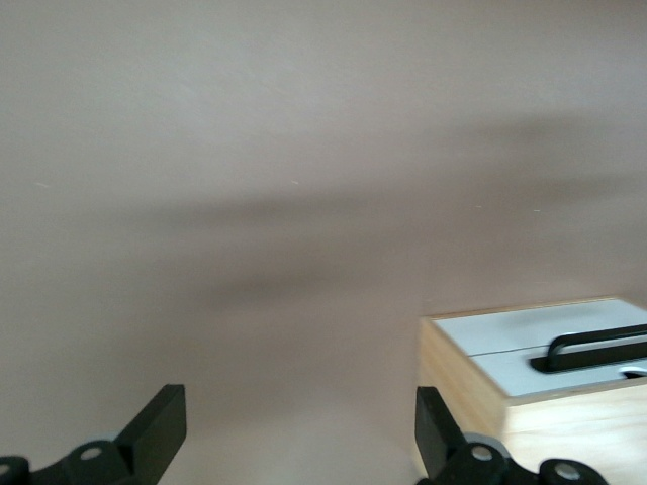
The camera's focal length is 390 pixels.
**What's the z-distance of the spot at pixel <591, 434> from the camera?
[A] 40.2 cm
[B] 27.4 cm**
A

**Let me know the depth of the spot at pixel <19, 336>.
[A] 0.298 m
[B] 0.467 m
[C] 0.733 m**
B

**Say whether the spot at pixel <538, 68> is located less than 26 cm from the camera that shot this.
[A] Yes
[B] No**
B

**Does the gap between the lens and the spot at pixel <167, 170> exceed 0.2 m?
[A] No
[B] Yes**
B

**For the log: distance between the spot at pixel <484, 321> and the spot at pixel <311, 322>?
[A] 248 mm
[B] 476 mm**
A

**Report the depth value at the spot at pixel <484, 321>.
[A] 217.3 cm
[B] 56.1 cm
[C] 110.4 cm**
B

